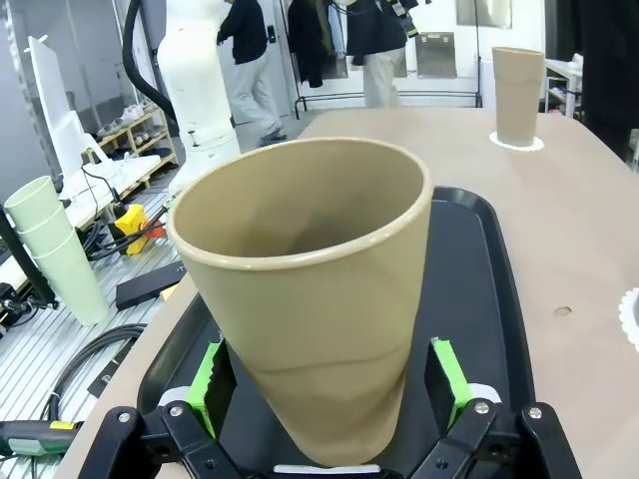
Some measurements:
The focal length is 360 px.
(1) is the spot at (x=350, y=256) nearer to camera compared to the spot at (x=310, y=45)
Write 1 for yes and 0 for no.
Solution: 1
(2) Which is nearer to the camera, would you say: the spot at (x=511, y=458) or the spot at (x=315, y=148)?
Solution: spot at (x=511, y=458)
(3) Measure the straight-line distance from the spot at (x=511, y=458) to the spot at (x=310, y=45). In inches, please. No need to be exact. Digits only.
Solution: 145
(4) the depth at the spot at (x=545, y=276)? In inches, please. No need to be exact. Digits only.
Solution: 11
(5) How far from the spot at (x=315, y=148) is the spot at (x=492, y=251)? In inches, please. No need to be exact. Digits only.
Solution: 9
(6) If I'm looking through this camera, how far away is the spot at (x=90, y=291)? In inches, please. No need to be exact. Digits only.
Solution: 20
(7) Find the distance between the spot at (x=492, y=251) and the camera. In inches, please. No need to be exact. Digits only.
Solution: 12
